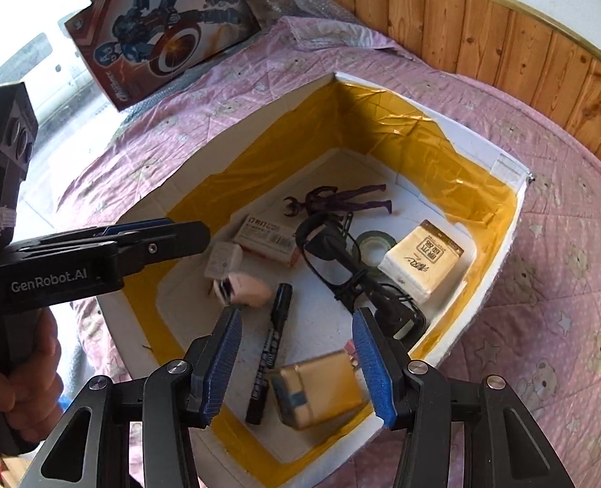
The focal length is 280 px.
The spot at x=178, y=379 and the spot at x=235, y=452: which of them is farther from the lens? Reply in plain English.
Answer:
Comparing how far the spot at x=178, y=379 and the spot at x=235, y=452 are from the camera, the farther is the spot at x=235, y=452.
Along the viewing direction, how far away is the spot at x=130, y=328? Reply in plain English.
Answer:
The distance between the lens and the spot at x=130, y=328 is 160 mm.
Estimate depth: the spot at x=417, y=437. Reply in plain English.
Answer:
The spot at x=417, y=437 sits 48 mm from the camera.
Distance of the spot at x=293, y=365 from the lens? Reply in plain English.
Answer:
The picture puts the spot at x=293, y=365 at a depth of 192 mm.
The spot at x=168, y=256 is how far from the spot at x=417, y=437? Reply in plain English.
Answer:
Measured in 3D, the distance from the spot at x=417, y=437 to the spot at x=168, y=256 is 135 mm.
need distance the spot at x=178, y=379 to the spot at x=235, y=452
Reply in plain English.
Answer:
distance from the spot at x=178, y=379 to the spot at x=235, y=452 is roughly 122 mm
